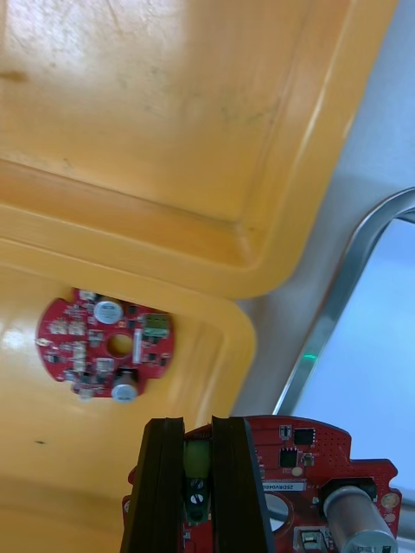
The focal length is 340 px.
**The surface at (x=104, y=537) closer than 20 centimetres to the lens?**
no

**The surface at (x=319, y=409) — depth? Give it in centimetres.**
~25.2 centimetres

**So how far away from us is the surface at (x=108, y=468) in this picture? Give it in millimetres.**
~285 millimetres

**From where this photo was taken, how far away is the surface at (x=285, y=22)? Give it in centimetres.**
~17.1 centimetres

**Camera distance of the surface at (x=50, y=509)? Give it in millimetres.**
~304 millimetres

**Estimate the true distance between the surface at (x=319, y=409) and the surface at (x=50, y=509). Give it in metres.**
~0.256 metres

